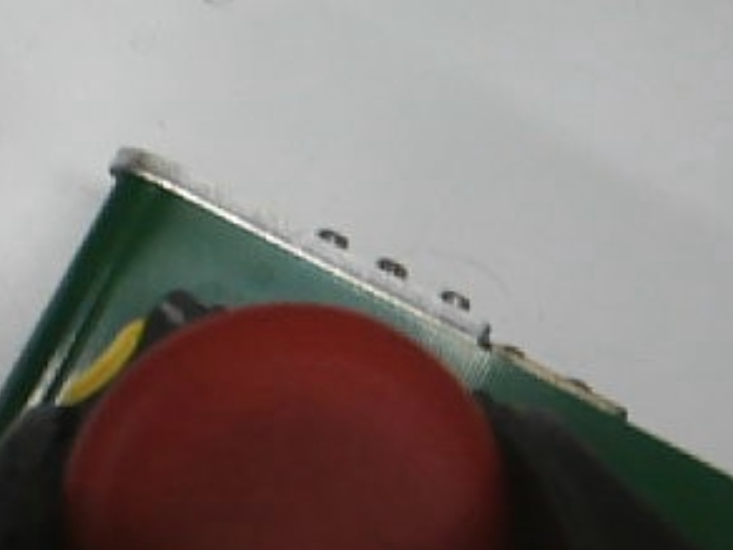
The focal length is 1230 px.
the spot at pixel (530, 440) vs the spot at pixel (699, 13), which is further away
the spot at pixel (699, 13)
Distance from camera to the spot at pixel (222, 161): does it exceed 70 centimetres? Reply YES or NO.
NO
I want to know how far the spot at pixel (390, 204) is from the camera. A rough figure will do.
Depth: 32 centimetres.
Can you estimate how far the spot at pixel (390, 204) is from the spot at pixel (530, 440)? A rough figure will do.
approx 21 centimetres
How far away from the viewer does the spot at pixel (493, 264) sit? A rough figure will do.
Depth: 32 centimetres.
